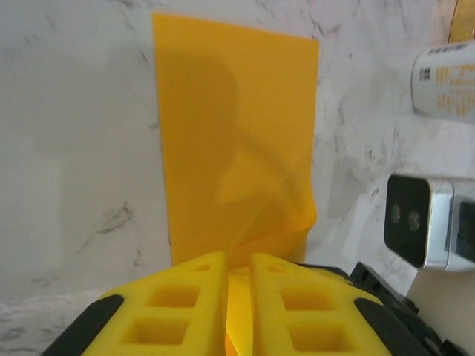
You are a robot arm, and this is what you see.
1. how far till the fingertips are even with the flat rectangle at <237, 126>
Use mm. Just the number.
58
